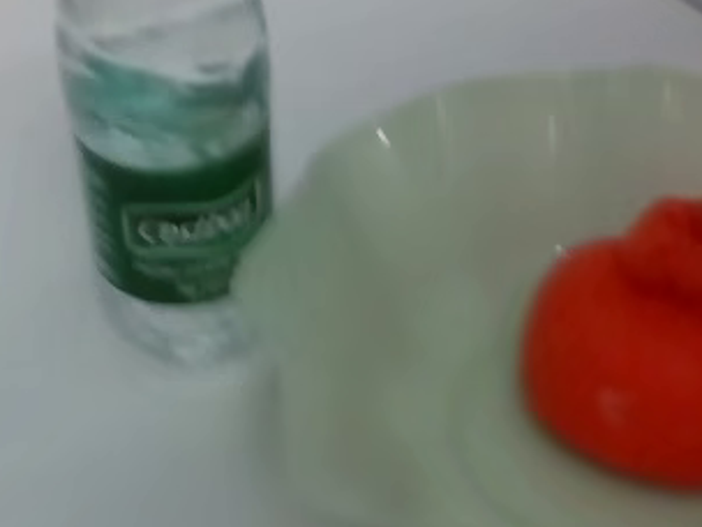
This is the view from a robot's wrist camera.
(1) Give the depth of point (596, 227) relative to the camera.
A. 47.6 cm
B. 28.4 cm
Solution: A. 47.6 cm
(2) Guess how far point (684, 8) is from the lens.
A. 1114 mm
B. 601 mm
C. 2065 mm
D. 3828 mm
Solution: B. 601 mm
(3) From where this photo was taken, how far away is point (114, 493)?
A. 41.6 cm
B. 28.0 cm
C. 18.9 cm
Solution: A. 41.6 cm
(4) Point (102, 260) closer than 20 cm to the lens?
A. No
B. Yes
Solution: A. No
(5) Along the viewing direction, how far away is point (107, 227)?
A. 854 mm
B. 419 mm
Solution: B. 419 mm
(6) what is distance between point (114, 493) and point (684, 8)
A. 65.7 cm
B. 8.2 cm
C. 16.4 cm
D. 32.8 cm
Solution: D. 32.8 cm
